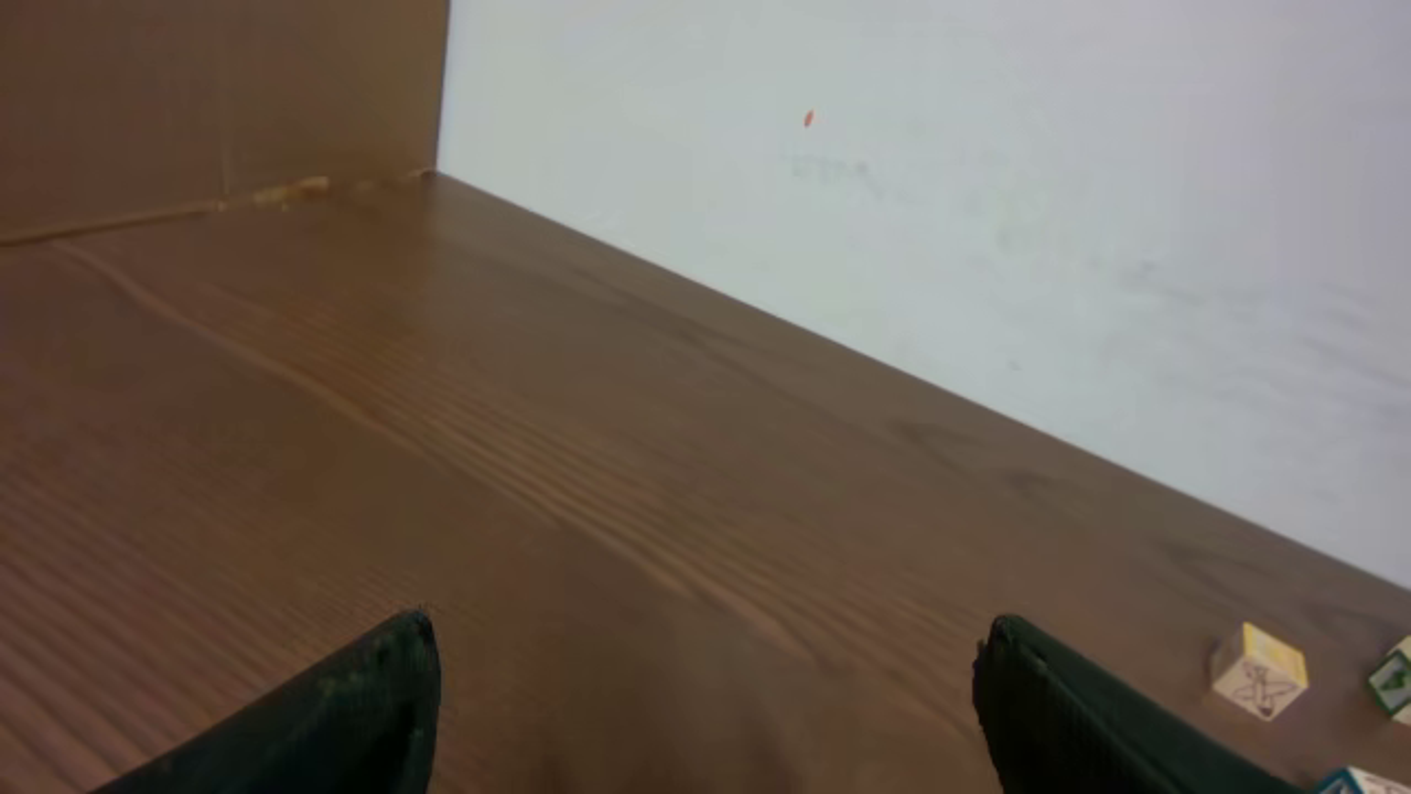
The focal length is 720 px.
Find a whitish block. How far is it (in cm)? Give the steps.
Pixel: (1257, 662)
Edge pixels: (1241, 704), (1277, 641)
Apparent size = √((1277 - 1241)² + (704 - 641)²) = 73 px
True size ≈ 3.9 cm
Distance = focal length · true size / apparent size = 720 · 3.9 / 73 = 38.5 cm
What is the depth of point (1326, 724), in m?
0.38
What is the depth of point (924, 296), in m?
0.59
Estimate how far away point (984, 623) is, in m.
0.38
